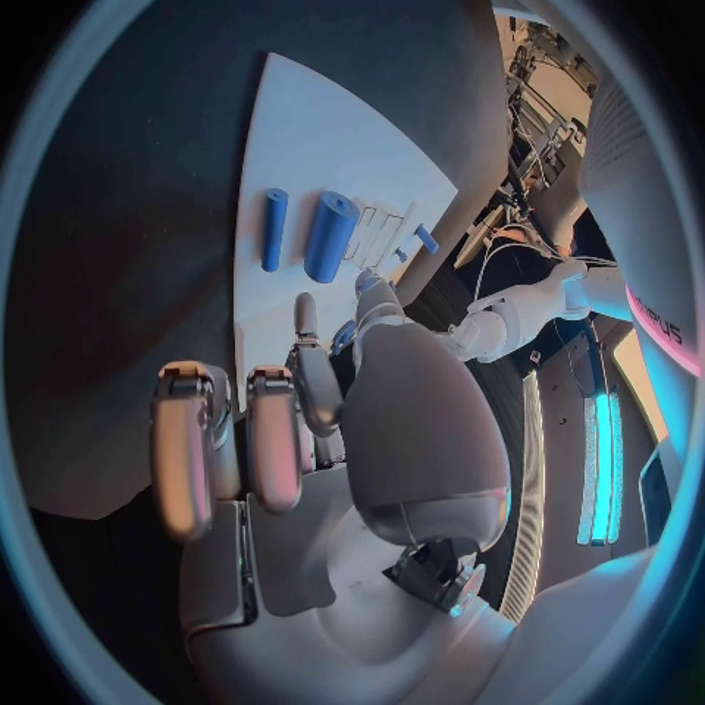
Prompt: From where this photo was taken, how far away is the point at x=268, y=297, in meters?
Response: Depth: 0.178m.

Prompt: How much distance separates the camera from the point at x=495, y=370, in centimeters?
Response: It's about 188.7cm away.

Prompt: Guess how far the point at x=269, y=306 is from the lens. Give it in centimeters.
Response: 18.9cm, roughly.

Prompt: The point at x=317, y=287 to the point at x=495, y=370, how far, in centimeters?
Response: 239.7cm

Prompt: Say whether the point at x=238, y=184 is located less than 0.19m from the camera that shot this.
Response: yes

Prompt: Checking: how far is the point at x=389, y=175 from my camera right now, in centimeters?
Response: Approximately 16.5cm.

